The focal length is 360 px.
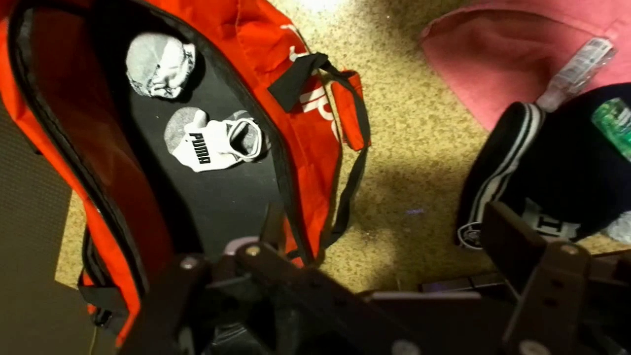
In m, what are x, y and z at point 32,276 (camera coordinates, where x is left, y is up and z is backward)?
(1.485, -0.510, -1.882)

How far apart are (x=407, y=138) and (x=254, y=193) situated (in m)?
0.246

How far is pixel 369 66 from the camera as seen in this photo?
493mm

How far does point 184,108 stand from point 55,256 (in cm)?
179.0

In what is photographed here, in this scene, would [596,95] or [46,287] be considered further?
[46,287]

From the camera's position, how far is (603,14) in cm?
43.6

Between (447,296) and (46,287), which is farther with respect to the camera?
(46,287)

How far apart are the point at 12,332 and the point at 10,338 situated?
5.7 cm

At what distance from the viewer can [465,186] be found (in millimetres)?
535

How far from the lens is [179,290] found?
0.314ft

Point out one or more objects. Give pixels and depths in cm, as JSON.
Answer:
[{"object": "red bag", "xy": [310, 183], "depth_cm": 45.0}]

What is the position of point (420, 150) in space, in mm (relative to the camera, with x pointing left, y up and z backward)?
(-149, 41, -525)

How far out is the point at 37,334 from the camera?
2.018 metres

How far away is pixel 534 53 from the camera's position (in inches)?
17.85

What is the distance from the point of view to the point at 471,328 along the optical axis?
8.5 centimetres

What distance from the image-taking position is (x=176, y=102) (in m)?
0.537

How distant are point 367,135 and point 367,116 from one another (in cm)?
2.8
